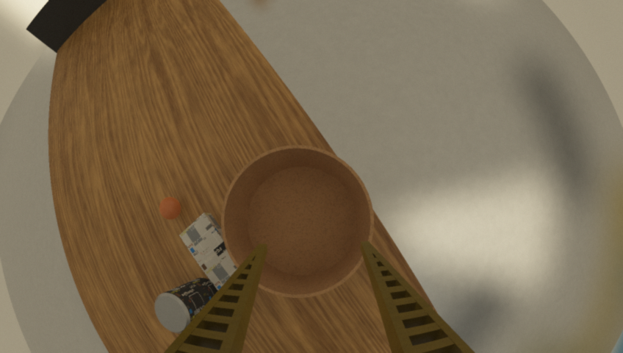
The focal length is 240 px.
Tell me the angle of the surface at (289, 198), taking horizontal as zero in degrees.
0°
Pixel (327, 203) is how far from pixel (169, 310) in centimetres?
30.6 centimetres
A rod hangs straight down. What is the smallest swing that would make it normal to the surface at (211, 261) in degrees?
0°
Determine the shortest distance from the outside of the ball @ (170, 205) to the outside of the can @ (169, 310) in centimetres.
11.8 centimetres
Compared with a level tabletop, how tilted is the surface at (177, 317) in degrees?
0°
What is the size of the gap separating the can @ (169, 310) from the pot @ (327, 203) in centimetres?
10.0 centimetres
